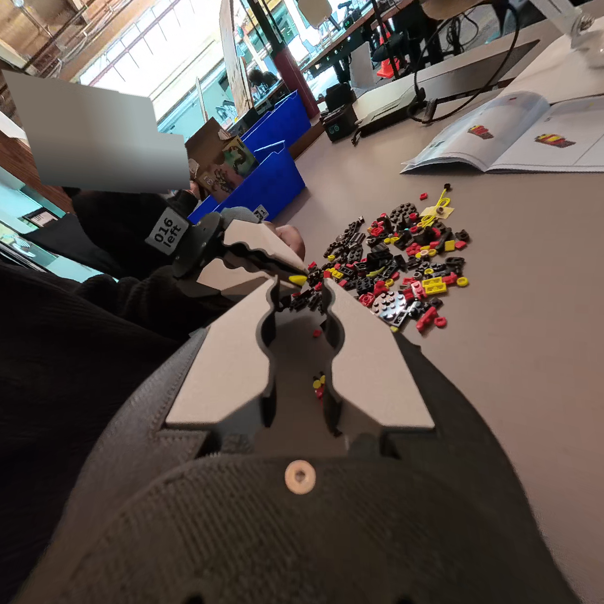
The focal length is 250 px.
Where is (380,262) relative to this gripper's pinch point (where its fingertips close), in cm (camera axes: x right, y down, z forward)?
(8.7, -2.9, 12.9)

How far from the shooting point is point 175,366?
79mm

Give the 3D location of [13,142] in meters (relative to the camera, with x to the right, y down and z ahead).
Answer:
(-1.590, -0.877, 1.397)

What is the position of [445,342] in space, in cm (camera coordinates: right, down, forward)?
(11.0, 3.1, 19.4)

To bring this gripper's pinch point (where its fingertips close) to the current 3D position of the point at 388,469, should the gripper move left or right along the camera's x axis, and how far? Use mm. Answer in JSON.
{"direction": "right", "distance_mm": 17}

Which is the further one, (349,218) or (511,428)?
(349,218)

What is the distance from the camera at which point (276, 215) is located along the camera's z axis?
23.20 inches

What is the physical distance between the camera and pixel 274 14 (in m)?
4.165

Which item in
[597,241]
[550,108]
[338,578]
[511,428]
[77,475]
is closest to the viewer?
[338,578]

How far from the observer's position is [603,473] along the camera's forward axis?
0.116 m

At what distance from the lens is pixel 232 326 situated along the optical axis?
9.5cm

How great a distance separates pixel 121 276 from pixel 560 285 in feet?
4.099

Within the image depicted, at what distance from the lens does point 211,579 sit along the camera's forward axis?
38mm

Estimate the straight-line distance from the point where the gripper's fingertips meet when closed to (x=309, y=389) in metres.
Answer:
0.133

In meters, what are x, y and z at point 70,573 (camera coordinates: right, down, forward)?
(-0.037, 0.044, 0.041)

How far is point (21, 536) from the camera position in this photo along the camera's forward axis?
17.0 cm

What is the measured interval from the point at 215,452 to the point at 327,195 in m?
0.501

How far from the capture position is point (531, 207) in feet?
0.721

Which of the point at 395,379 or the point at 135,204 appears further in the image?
the point at 135,204

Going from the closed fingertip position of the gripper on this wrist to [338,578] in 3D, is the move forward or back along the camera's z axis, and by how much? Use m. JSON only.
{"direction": "back", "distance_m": 0.114}

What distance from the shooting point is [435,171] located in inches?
13.04

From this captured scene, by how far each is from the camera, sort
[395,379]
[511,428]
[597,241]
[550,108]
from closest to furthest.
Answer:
[395,379] < [511,428] < [597,241] < [550,108]

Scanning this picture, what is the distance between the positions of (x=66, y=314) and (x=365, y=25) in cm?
267.3

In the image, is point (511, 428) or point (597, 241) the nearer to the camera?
point (511, 428)

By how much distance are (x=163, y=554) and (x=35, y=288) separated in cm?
35.0

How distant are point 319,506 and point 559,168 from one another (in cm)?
32.7

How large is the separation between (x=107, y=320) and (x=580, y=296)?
0.438m
